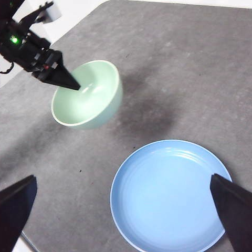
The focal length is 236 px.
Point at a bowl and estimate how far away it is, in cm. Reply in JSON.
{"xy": [88, 95], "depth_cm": 47.6}
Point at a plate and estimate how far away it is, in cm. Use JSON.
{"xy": [169, 195], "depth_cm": 40.1}
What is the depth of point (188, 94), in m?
0.54
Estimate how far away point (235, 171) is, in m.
0.40
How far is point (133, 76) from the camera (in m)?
0.63
